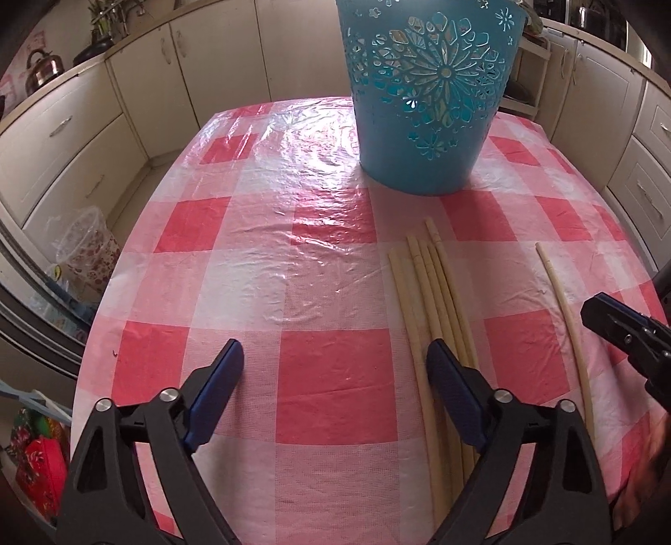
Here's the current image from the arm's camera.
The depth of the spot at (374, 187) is 19 centimeters.
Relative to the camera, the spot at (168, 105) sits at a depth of 81 centimeters.
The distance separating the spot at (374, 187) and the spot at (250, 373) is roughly 15 centimeters.
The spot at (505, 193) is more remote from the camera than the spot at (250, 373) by 7 centimeters.
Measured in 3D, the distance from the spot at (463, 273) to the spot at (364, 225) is 7 centimeters.
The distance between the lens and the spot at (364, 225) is 17 centimeters.
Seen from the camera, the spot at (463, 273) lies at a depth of 14 centimeters.
